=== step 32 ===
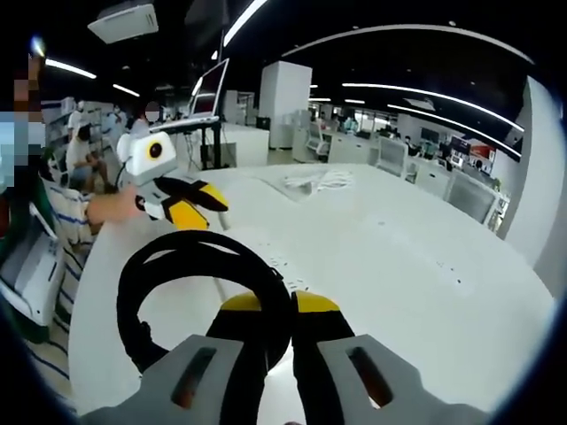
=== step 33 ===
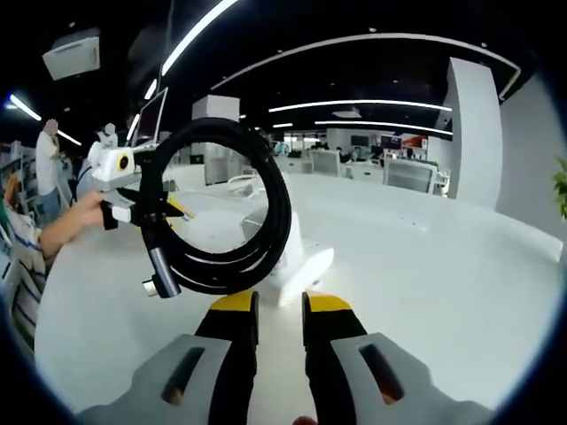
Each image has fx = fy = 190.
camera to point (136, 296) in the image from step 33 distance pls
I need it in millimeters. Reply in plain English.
Point (136, 296) in the image from step 33 sits 135 mm from the camera.

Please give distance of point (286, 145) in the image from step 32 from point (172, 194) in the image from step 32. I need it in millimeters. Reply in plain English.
distance from point (286, 145) in the image from step 32 to point (172, 194) in the image from step 32 is roughly 4646 mm

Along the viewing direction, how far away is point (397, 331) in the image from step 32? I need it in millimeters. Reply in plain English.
The z-distance from the camera to point (397, 331) in the image from step 32 is 170 mm.

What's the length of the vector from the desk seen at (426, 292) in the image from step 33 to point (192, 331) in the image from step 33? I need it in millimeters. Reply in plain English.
As the crow flies, the desk seen at (426, 292) in the image from step 33 to point (192, 331) in the image from step 33 is 243 mm.

